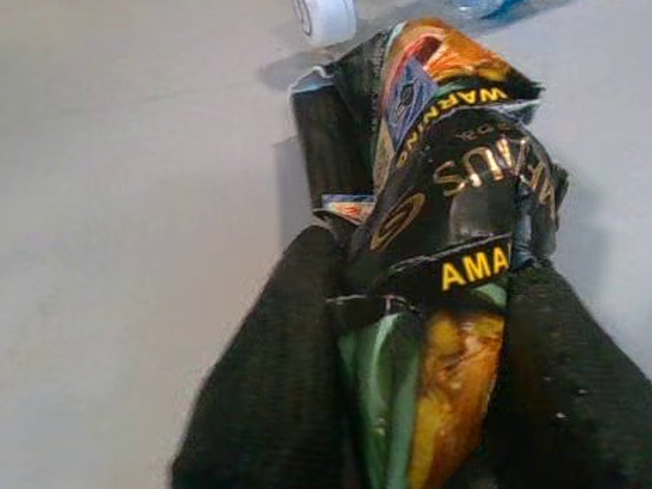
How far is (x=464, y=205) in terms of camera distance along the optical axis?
2.85 inches

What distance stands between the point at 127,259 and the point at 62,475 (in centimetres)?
6.2

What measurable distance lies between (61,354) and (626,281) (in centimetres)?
13.2

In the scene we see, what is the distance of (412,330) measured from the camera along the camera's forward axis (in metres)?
0.068

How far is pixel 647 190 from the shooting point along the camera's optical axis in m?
0.137

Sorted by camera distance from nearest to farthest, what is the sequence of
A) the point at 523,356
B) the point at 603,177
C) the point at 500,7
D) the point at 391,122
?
the point at 523,356 → the point at 391,122 → the point at 603,177 → the point at 500,7

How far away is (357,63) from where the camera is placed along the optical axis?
0.142 metres

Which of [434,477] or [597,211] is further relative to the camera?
[597,211]

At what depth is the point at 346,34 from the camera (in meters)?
0.210

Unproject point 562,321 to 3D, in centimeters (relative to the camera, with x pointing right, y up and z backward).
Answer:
(2.8, -0.9, -6.7)

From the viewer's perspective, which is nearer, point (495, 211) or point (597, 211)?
point (495, 211)

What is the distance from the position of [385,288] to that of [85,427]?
0.283 ft

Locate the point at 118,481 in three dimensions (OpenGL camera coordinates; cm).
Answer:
(-4.0, -4.6, -11.6)

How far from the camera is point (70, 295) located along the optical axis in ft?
0.522

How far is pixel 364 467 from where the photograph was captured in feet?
0.230

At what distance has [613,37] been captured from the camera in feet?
0.655

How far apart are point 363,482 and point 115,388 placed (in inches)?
3.15

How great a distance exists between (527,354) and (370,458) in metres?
0.022

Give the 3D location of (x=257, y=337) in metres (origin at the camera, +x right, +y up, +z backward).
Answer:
(-0.008, -0.011, -0.068)

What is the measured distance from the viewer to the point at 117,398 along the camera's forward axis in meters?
0.130

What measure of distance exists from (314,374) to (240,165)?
131 mm

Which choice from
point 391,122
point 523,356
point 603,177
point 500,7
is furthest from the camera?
point 500,7

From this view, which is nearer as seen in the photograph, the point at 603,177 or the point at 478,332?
the point at 478,332
